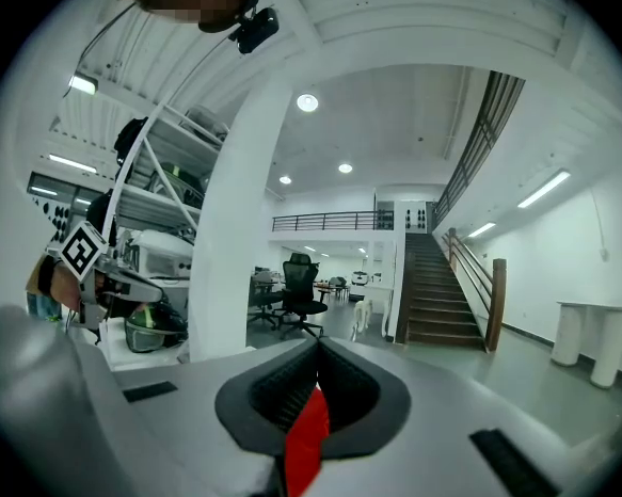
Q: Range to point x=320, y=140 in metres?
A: 5.07 m or so.
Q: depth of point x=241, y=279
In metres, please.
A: Roughly 0.82 m.
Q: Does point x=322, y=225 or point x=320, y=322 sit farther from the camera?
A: Point x=322, y=225 is the farther one.
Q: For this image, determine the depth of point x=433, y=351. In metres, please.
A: That's 1.52 m.
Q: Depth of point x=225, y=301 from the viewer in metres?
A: Roughly 0.73 m from the viewpoint.
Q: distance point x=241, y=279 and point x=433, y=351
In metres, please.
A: Somewhere around 2.37 m.
